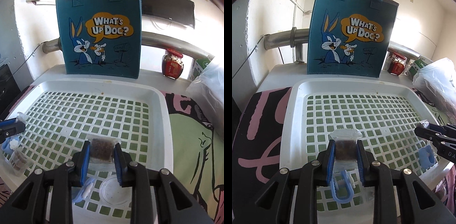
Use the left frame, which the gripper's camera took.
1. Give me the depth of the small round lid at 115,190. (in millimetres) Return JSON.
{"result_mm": 100}
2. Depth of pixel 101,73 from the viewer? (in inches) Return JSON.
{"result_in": 13.0}
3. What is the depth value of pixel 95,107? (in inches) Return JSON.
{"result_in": 7.9}
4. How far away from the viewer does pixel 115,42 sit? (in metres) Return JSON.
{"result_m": 0.262}
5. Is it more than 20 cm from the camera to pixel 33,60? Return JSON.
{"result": true}
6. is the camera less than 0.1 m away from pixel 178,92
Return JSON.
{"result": false}
